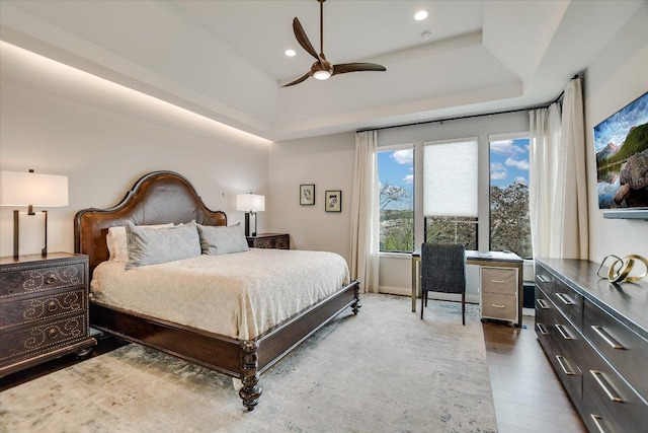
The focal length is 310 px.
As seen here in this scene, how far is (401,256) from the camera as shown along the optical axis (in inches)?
203

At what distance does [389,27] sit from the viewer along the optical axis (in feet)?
11.4

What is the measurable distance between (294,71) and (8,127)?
329cm

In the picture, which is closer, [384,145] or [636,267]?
[636,267]

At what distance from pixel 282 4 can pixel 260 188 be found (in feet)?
11.5

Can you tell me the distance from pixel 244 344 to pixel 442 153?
4110 millimetres

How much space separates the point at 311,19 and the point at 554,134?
3350mm

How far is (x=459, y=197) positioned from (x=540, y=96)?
162cm

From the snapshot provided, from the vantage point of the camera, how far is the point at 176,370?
258cm

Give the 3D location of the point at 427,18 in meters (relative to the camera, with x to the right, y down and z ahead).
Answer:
(1.12, -2.13, 3.31)

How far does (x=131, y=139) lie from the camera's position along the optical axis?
382 cm

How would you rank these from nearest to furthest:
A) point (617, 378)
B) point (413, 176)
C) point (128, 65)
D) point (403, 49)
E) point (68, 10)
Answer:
1. point (617, 378)
2. point (68, 10)
3. point (128, 65)
4. point (403, 49)
5. point (413, 176)

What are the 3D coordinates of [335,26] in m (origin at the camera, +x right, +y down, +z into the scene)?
(0.13, -2.12, 3.44)

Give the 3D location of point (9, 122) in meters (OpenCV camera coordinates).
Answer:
(-2.89, -0.87, 2.83)

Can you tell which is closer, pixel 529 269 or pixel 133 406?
pixel 133 406

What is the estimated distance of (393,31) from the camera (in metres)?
3.55

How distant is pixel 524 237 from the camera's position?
14.5ft

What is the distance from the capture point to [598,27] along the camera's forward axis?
7.76 ft

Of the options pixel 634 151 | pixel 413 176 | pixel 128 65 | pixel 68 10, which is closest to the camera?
pixel 634 151

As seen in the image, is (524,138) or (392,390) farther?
(524,138)

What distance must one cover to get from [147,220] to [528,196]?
5204mm

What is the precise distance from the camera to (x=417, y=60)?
3.94 metres

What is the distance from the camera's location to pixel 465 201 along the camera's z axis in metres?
4.71
